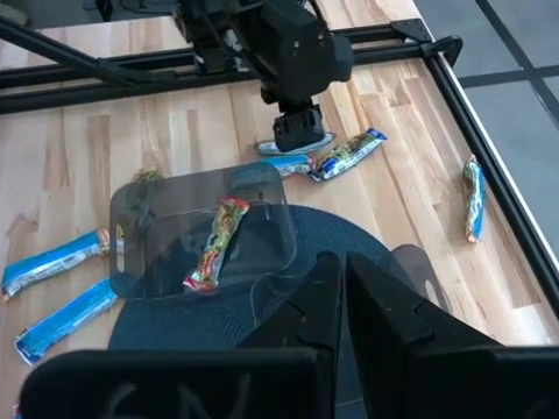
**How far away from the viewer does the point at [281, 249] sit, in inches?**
The z-distance from the camera to the point at [281, 249] is 19.5 inches.

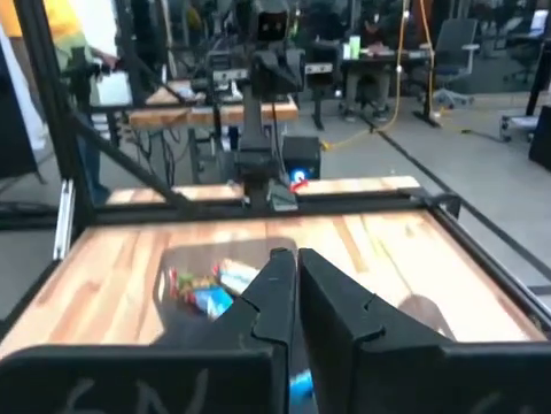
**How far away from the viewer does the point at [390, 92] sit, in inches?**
The z-distance from the camera to the point at [390, 92] is 206.1 inches.

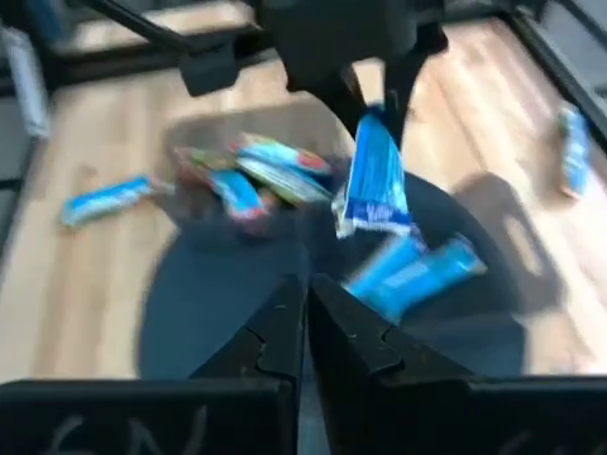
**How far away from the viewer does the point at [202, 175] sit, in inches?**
The z-distance from the camera to the point at [202, 175] is 19.4 inches.

